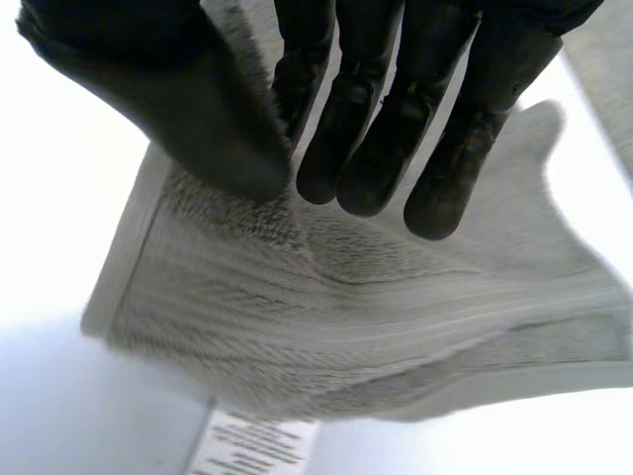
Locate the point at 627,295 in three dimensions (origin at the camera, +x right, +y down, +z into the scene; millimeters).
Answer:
(331, 64, 406)

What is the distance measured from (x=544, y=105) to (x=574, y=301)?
261 millimetres

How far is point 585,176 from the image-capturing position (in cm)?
46.7

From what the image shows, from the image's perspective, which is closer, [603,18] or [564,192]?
[564,192]

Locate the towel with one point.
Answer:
[345, 297]

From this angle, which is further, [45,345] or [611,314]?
[611,314]

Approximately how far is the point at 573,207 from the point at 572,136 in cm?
12.4

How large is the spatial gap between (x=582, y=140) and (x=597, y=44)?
19.6 cm

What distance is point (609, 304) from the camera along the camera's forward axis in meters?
0.391

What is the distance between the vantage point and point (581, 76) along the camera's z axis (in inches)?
23.56

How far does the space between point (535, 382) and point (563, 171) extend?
25.2 centimetres

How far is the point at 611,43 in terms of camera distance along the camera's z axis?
1.857 feet

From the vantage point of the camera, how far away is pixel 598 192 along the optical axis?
0.468m

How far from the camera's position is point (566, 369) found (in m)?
0.340

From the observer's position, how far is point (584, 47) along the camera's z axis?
598mm

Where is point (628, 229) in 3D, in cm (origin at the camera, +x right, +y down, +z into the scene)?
(38.0, -0.6, 46.5)

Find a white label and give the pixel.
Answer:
[253,446]

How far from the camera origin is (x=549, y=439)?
0.309m

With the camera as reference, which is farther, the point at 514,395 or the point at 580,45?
the point at 580,45
